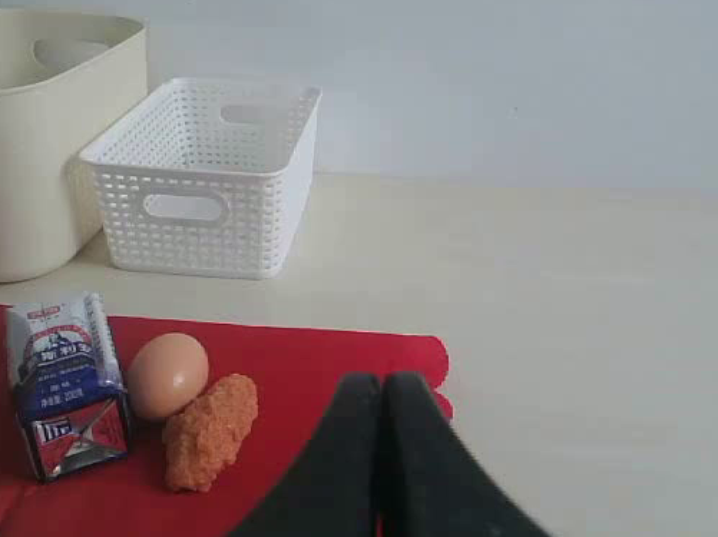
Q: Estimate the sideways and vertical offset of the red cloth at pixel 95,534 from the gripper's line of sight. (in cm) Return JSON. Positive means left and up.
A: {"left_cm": 13, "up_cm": -17}
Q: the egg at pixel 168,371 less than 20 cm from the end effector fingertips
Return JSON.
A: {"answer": false}
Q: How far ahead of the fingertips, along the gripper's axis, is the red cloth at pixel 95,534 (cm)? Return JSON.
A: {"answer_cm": 16}
